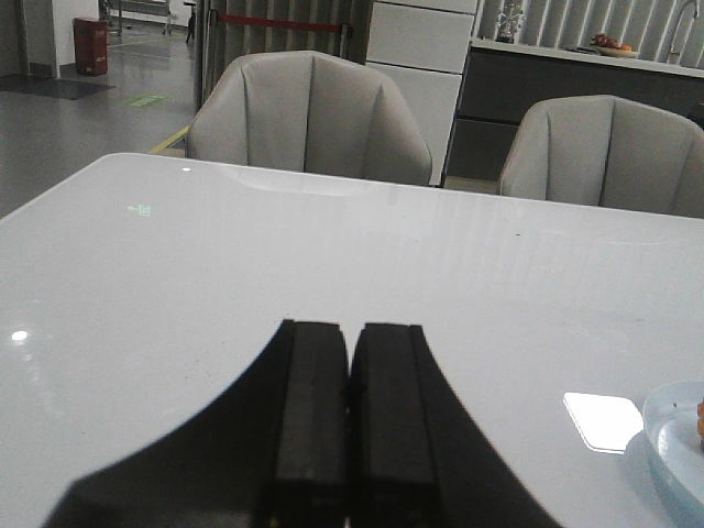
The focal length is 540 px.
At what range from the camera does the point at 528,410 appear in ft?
1.31

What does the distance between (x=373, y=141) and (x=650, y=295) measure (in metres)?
0.64

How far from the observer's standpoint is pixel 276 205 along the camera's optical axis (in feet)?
2.39

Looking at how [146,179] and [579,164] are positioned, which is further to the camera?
[579,164]

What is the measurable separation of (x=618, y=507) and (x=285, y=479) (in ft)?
1.09

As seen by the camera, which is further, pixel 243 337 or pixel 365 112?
pixel 365 112

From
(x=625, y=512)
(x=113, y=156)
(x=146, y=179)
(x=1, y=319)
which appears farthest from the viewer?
(x=113, y=156)

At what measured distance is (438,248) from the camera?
66.2 centimetres

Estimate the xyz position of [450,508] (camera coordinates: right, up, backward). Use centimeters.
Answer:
(1.2, -3.3, -6.7)

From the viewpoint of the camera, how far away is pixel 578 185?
1.08 m

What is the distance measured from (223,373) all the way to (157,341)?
65mm

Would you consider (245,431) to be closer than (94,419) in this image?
Yes

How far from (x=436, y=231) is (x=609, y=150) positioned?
0.58m

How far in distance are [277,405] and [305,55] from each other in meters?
1.14

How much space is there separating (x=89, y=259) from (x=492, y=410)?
398 millimetres

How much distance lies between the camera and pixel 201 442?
0.07 meters

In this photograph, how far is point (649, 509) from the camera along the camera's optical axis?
0.33 metres

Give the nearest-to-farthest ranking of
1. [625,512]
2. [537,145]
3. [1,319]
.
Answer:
[625,512]
[1,319]
[537,145]

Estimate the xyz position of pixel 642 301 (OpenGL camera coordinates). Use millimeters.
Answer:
(315, -68, -591)

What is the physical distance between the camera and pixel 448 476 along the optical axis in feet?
0.24

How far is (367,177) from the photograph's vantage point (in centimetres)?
111.9

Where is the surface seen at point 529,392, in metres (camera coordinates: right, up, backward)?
(0.137, -0.118, -0.420)

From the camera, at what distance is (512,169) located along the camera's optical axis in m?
1.00
